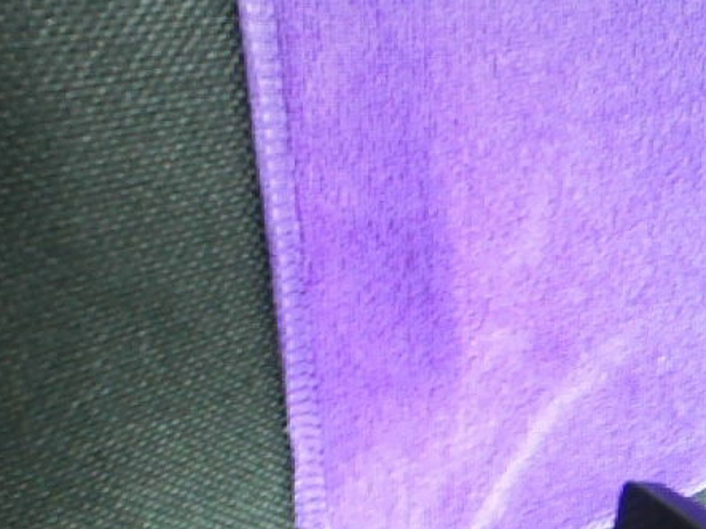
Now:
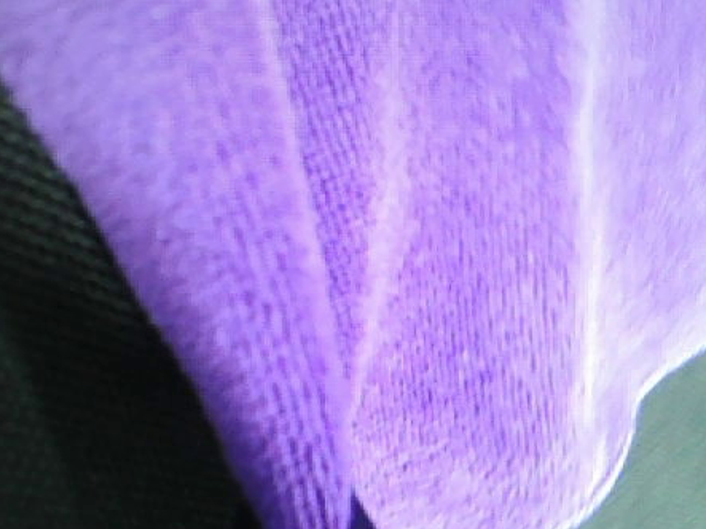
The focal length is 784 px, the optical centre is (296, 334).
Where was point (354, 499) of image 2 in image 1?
moved
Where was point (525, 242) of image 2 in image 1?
out of view
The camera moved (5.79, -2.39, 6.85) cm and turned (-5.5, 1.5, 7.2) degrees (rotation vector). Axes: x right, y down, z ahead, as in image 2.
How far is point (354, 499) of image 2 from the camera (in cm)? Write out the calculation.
Same point in image 1: it moved, so can't triangulate
Depth ≈ 10.7 cm
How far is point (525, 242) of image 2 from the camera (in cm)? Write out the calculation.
Same point in image 1: out of view, so can't triangulate
Depth ≈ 12.9 cm
